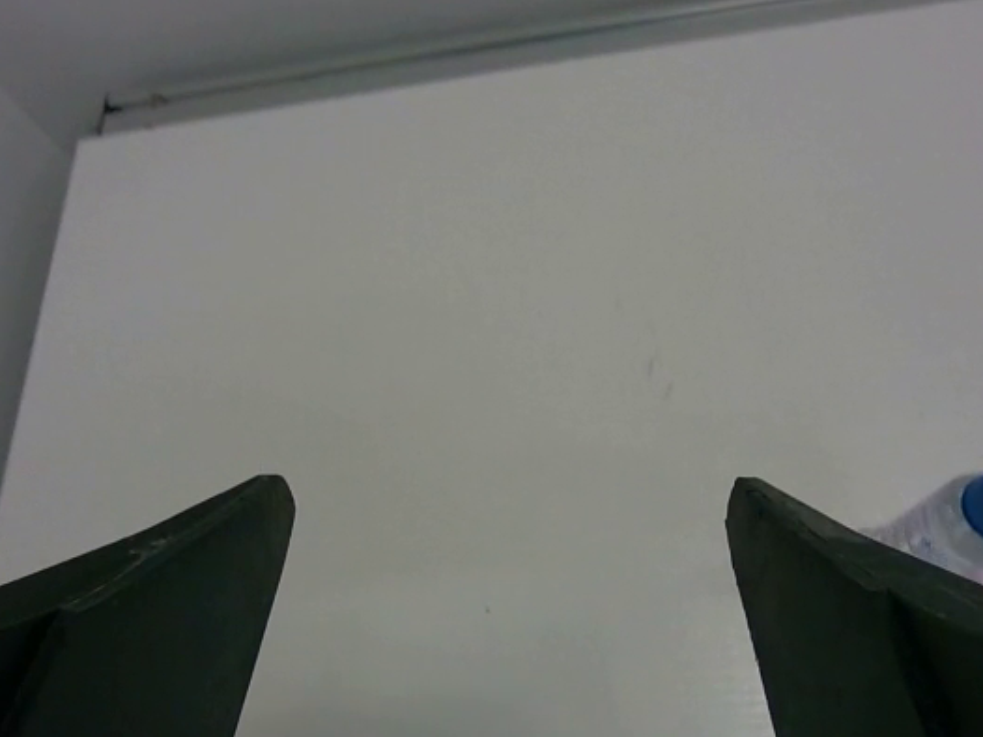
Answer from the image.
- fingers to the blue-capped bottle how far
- About 16 cm from the blue-capped bottle.
